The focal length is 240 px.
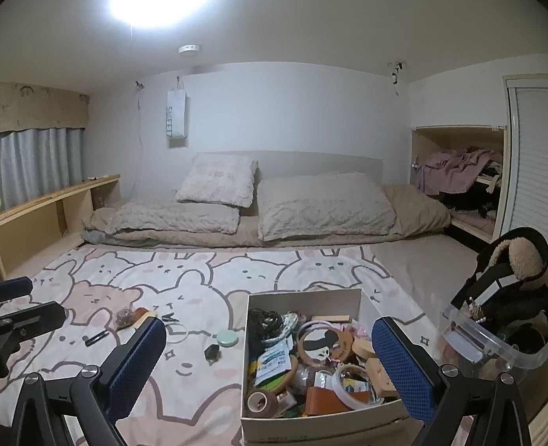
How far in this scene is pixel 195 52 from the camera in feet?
3.144

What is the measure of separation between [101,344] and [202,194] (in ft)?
2.816

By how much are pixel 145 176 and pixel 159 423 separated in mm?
1436

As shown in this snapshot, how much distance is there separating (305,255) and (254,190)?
556 mm

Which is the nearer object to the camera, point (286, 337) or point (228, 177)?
point (286, 337)

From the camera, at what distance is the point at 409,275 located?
0.762 meters

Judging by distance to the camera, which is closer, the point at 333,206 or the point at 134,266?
the point at 134,266

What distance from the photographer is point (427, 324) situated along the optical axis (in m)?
0.504

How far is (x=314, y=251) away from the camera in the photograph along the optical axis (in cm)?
99.0

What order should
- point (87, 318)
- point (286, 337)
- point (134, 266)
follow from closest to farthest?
point (286, 337)
point (87, 318)
point (134, 266)

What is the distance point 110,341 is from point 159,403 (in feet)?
0.820

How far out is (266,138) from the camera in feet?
4.540

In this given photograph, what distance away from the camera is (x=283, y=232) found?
106.7 centimetres

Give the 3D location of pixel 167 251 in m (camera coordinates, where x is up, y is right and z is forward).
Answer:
(-0.120, -0.470, 0.999)

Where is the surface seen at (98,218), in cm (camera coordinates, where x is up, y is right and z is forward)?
(4.9, -91.5, 103.8)

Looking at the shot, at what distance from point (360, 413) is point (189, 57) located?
5.086 feet

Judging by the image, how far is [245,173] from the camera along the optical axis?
1.254 meters

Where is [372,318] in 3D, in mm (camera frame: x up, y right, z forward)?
(-193, 205, 446)

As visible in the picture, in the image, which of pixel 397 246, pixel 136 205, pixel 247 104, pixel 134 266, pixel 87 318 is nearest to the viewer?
pixel 87 318

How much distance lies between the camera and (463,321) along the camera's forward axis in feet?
0.840

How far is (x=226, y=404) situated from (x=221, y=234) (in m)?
0.791

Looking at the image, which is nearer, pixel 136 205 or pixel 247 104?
pixel 136 205

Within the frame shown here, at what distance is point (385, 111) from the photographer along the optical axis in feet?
4.466
